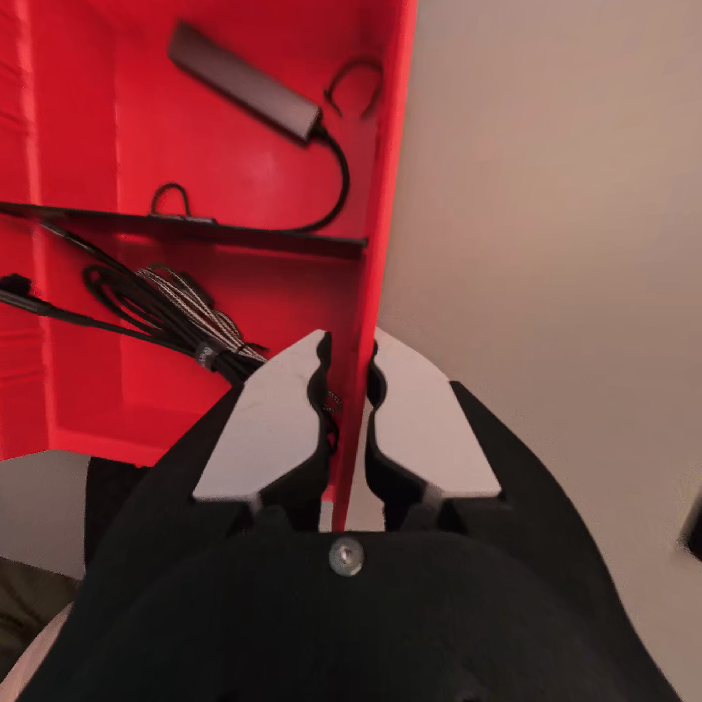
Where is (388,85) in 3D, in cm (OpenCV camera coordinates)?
(1.5, -10.8, 11.9)

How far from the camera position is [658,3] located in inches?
6.35

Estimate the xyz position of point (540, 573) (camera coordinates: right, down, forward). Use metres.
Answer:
(0.033, 0.039, 0.051)

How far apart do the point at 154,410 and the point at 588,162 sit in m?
0.345

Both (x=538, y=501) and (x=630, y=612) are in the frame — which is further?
(x=630, y=612)

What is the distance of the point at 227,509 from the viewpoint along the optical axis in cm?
6.1

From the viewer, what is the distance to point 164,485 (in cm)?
6.5

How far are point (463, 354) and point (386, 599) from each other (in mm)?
181

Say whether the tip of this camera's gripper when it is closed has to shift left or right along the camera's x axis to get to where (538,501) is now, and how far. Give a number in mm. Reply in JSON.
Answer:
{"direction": "right", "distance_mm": 41}

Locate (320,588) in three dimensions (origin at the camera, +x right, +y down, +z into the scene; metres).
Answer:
(-0.005, 0.037, 0.046)

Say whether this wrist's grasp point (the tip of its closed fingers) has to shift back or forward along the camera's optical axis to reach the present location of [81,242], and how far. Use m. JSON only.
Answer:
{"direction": "forward", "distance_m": 0.029}

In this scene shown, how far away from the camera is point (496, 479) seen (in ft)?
0.218

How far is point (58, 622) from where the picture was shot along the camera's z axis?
24.5 centimetres

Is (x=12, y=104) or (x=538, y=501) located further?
(x=12, y=104)

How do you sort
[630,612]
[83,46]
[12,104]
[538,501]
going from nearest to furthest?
1. [538,501]
2. [12,104]
3. [83,46]
4. [630,612]

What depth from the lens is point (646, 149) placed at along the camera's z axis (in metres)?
0.173

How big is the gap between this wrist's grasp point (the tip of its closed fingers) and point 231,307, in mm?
115

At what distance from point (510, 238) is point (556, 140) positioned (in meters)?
0.060

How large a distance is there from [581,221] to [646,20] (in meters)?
0.106

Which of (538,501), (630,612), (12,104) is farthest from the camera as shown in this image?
(630,612)

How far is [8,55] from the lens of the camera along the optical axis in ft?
0.492

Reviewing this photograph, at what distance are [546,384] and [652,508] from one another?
12.0 cm

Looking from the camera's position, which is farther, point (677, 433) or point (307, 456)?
point (677, 433)

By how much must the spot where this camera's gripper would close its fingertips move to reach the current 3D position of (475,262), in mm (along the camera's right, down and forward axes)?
(84, -52, 51)

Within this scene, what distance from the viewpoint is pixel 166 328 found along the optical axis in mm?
198

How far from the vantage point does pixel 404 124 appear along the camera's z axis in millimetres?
187

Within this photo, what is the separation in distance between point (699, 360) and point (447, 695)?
262 mm
